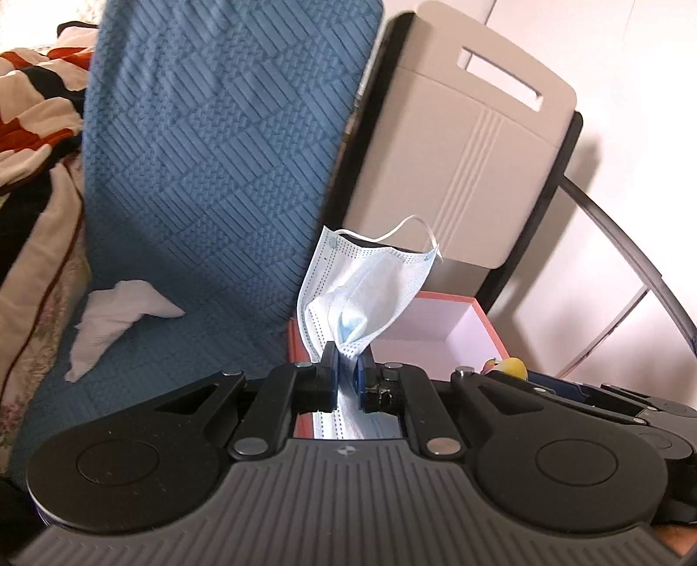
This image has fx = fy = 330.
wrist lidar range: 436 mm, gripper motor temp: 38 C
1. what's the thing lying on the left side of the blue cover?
It's a crumpled piece of white cloth or tissue.
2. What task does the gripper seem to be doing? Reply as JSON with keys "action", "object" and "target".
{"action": "place", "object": "face mask", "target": "open box"}
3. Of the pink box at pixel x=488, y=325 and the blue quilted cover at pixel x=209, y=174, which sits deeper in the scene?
pink box
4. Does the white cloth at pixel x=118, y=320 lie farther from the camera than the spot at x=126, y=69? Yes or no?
Yes
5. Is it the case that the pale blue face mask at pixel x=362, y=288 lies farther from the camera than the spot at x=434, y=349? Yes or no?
No
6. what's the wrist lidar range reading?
The wrist lidar range reads 436 mm.
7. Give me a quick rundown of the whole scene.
A black two-jaw gripper holds a pale blue face mask by its middle, in front of an open box with a pinkish-red rim. A blue quilted cover fills much of the left side, with a crumpled white piece on it and patterned fabric along the edge. Behind the box is a beige panel with a handle slot, next to a plain pale wall.
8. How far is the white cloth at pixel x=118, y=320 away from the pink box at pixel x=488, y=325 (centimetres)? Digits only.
56.6
